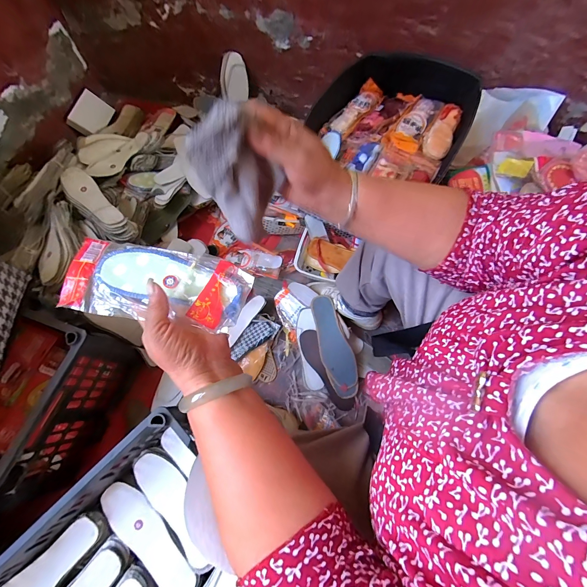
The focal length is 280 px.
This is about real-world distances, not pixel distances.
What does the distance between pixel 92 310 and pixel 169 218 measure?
63.0cm

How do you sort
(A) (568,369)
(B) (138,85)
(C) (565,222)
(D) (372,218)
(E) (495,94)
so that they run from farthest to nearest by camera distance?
(B) (138,85), (E) (495,94), (D) (372,218), (C) (565,222), (A) (568,369)

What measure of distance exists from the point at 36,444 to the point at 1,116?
932 mm

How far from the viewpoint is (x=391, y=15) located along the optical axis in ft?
2.65

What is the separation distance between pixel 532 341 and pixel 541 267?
8.4 cm

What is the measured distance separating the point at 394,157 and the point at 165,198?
2.097ft

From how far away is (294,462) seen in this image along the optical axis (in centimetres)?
25.8

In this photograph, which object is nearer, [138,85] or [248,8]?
[248,8]

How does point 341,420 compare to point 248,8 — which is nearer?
point 341,420

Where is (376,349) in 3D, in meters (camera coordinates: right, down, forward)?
(0.127, 0.086, 0.432)

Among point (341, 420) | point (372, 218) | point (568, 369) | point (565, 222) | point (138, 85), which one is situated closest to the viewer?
point (568, 369)

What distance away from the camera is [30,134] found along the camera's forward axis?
3.016ft

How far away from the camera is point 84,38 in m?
1.01

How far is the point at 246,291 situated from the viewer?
31.8 centimetres

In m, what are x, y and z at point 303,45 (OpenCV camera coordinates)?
(0.033, -0.805, 0.915)

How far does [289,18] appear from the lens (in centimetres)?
85.8

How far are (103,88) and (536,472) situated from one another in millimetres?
1680

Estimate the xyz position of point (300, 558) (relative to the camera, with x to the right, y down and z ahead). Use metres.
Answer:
(0.005, 0.203, 0.215)

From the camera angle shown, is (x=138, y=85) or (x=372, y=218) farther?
(x=138, y=85)

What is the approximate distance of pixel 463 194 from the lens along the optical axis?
327 mm

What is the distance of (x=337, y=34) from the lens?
0.88 m

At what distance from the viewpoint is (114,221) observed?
0.71 metres

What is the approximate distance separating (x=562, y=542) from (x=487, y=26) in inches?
45.63
